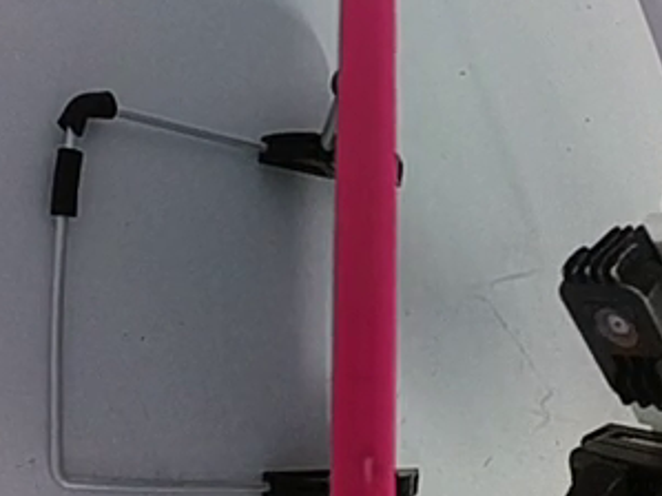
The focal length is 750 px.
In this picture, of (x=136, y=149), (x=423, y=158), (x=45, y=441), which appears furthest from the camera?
(x=423, y=158)

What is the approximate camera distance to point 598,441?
253mm

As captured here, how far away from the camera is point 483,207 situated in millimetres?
456

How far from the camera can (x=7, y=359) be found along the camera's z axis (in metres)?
0.264

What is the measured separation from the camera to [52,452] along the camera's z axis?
26.8 centimetres

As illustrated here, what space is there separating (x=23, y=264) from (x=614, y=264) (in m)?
0.209

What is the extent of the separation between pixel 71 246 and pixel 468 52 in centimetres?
29.5

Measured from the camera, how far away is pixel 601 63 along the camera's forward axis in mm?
593

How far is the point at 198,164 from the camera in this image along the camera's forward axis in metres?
0.331

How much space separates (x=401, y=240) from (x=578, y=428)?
20.0 centimetres

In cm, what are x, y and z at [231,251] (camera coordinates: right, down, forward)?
(-4.4, 0.2, 33.5)

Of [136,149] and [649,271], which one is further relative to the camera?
[136,149]

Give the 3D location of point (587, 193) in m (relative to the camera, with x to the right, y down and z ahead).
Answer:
(0.191, -0.038, 0.540)

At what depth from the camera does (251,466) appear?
0.325 metres

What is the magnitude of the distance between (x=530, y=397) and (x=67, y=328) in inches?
11.52

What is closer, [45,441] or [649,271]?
[649,271]

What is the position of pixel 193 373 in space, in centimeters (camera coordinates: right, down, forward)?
(-5.8, 5.3, 31.4)

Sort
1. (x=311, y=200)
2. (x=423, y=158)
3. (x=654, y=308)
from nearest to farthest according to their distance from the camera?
(x=654, y=308)
(x=311, y=200)
(x=423, y=158)

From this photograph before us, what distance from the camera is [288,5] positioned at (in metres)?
0.380

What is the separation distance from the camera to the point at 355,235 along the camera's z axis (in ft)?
0.242

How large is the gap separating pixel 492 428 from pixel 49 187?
0.283 metres

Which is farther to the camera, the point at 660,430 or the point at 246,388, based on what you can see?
the point at 246,388

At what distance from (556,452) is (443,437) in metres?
0.110
